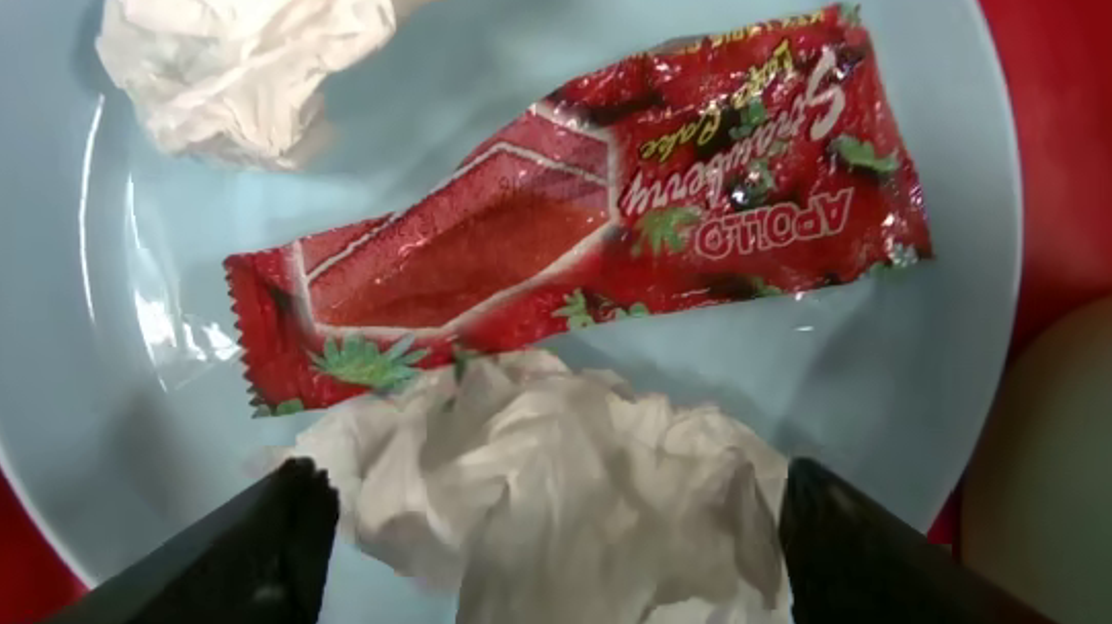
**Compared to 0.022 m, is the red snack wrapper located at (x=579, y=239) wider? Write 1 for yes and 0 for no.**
1

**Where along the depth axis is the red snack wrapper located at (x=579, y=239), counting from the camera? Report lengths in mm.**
Approximately 122 mm.

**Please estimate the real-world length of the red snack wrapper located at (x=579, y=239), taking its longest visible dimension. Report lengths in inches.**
Approximately 5.2 in.

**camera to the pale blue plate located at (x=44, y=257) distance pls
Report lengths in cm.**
Approximately 10.9 cm.

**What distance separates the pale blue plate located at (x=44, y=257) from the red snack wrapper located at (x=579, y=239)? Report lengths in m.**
Approximately 0.090 m.

